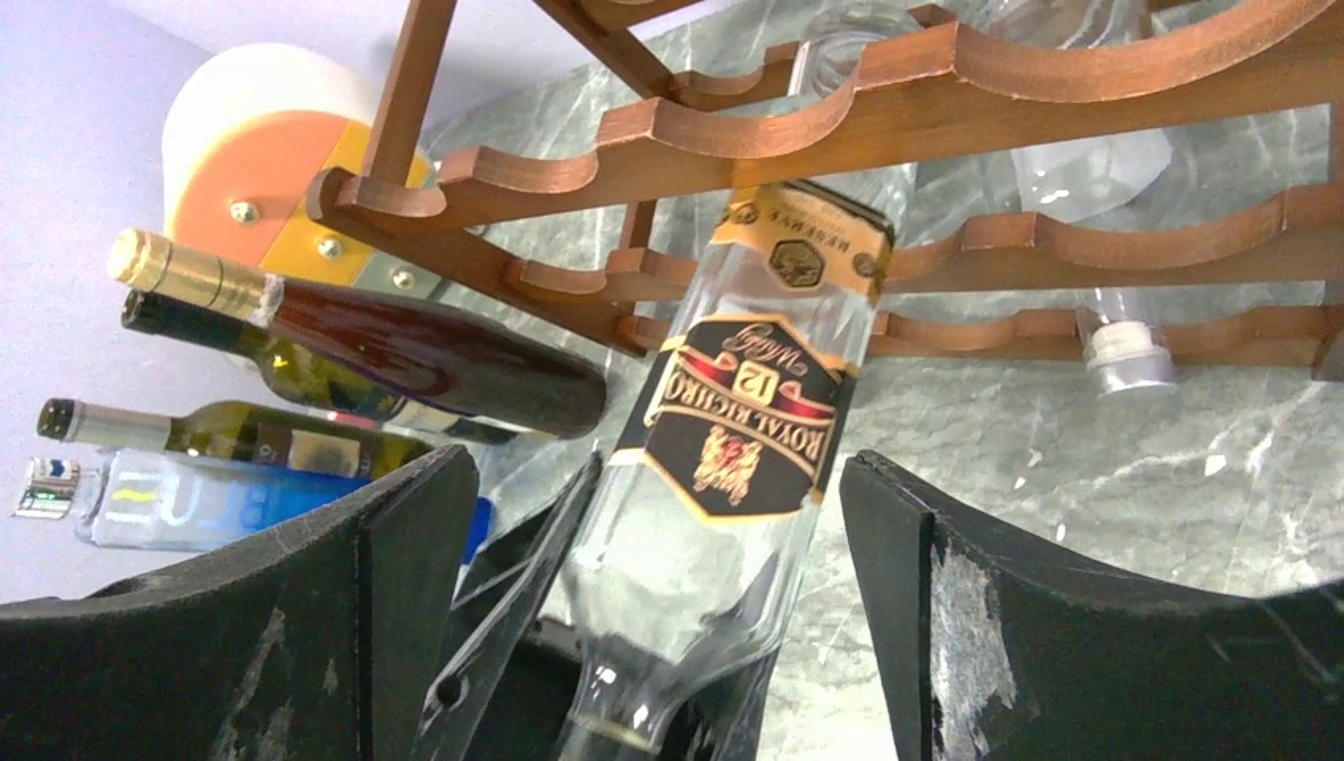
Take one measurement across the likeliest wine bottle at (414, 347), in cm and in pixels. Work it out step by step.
True span ≈ 31.8 cm
Opposite edges: (115, 248), (601, 410)
Span in the image = √((601 − 115)² + (410 − 248)²) = 512 px
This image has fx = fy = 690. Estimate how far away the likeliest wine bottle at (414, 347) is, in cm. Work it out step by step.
Distance from the camera = focal length × true span / span in the image = 690 × 31.8 / 512 = 42.9 cm
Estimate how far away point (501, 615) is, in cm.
20.8
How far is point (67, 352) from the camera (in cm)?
68.8
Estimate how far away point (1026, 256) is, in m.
0.26
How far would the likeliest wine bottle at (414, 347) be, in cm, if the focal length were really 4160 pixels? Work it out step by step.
Distance from the camera = focal length × true span / span in the image = 4160 × 31.8 / 512 = 258.4 cm
